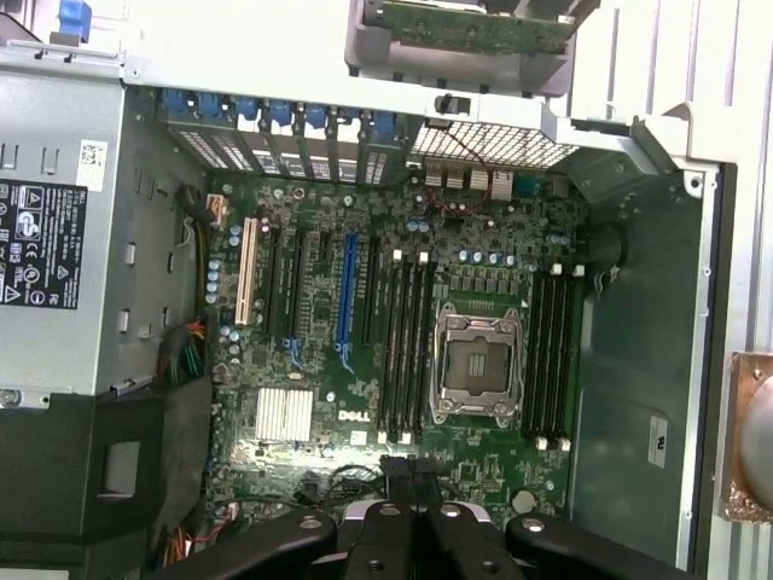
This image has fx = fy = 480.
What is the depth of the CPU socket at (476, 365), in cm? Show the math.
Real size ≈ 8.3 cm
Edges: (474, 414), (479, 316)
Apparent size = √((479 - 474)² + (414 - 316)²) = 98 px
Distance from the camera = focal length · real size / apparent size = 480 · 8.3 / 98 = 40.7 cm
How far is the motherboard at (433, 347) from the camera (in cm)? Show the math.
Real size ≈ 31.0 cm
Edges: (211, 344), (577, 349)
Apparent size = √((577 - 211)² + (349 - 344)²) = 366 px
Distance from the camera = focal length · real size / apparent size = 480 · 31.0 / 366 = 40.7 cm
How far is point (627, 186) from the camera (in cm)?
31.6
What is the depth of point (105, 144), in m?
0.247
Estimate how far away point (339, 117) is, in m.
0.290
